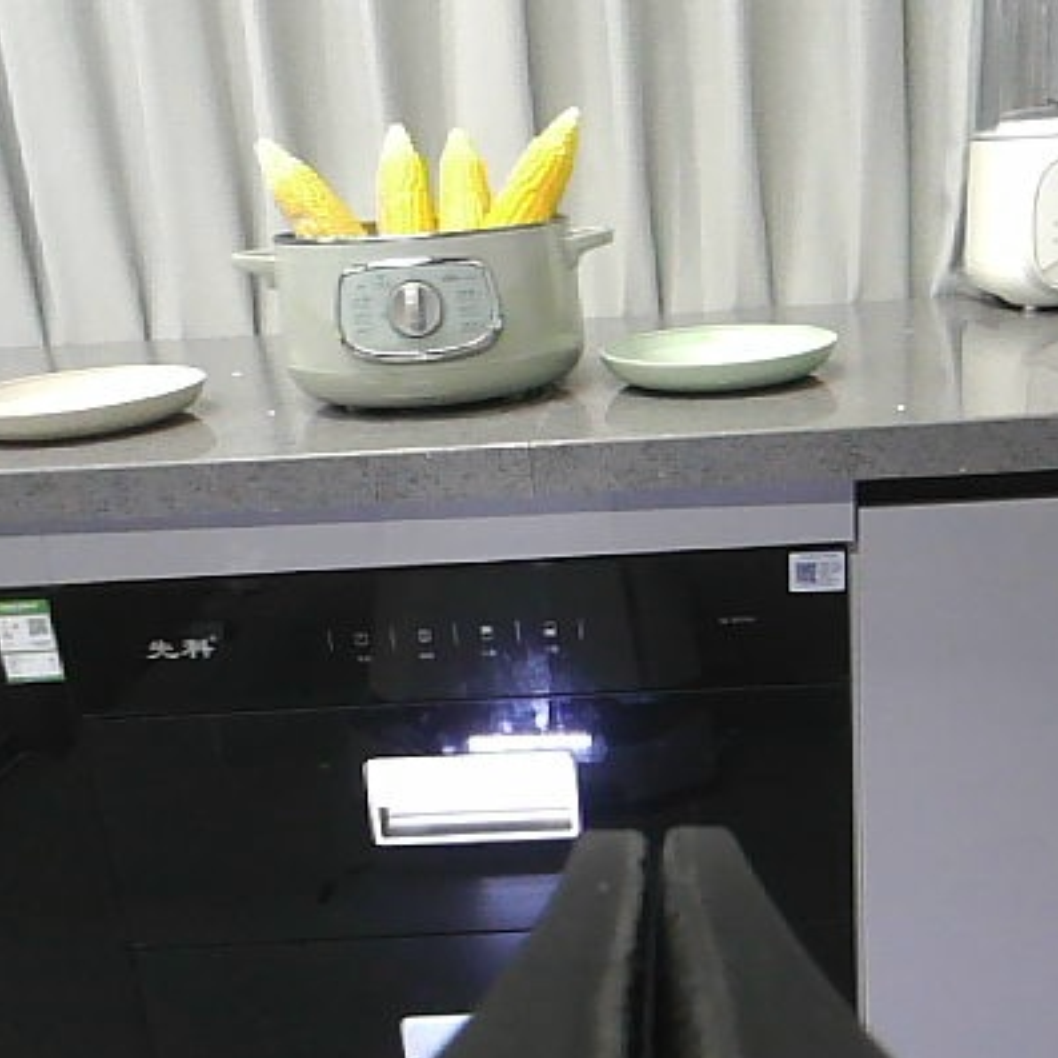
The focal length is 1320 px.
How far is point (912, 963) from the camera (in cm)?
107.5
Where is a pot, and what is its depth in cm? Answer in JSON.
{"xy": [454, 318], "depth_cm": 98.9}
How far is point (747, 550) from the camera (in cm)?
96.0
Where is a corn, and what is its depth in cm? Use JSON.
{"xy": [313, 206], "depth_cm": 107.2}
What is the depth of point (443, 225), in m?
1.143
